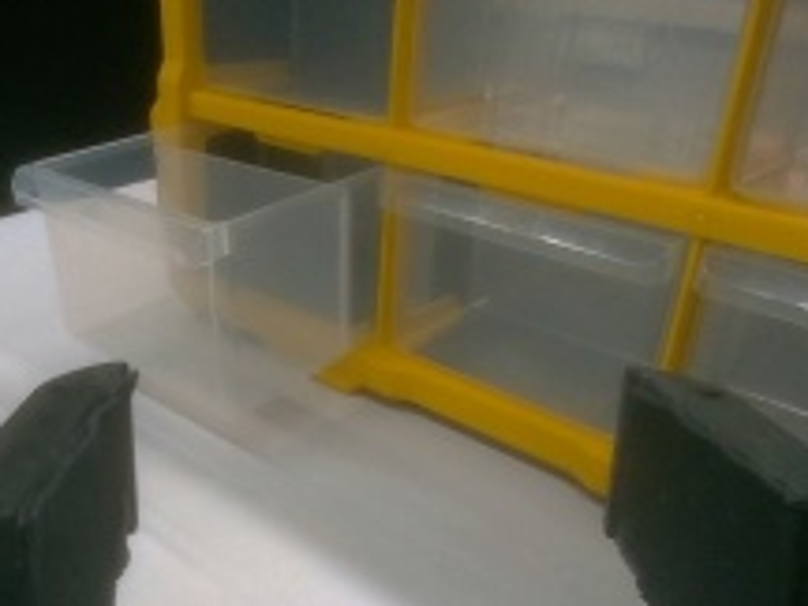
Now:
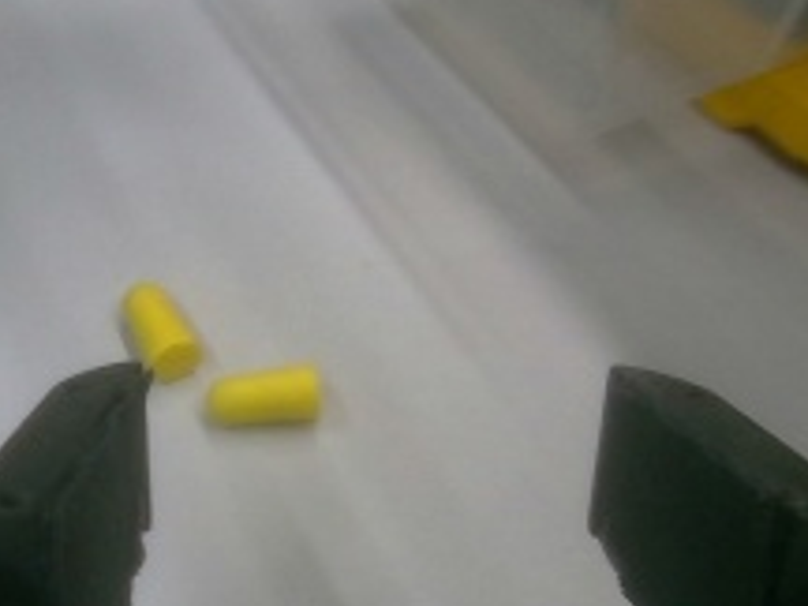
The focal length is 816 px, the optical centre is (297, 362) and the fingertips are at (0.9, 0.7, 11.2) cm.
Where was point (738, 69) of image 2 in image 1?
[329, 350]
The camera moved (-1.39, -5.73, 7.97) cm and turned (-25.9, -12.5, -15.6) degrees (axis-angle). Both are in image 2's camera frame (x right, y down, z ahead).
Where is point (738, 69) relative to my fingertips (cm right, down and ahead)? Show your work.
In image 1: (329, 350)
Lens distortion: small
With the camera's turn undone = (329, 350) rotated by (25.9, 12.5, 15.6) degrees = (586, -15)
Shift in x = 586 - 738 = -152 px
Pixels from centre = 586 - 297 = 289 px
Depth = (focal length * move right - pixels from centre * move ahead) / shift = (816 * (-1.39) - 289 * 7.97) / (-152) = (-1134.24 - 2303.33) / (-152) = -3437.57 / (-152) = 22.6 cm
Right of the camera = (x - centre x) * depth / focal length = (738 - 297) * 22.6 / 816 = 12.2 cm
Down from the camera = (y - centre y) * depth / focal length = (69 - 362) * 22.6 / 816 = -8.1 cm
From the fingertips = (right, down, depth) - fingertips = (12.2, -8.1, 22.6) - (0.9, 0.7, 11.2) = (11.3, -8.8, 11.4) cm
Would closing now pinch that exact spot? no
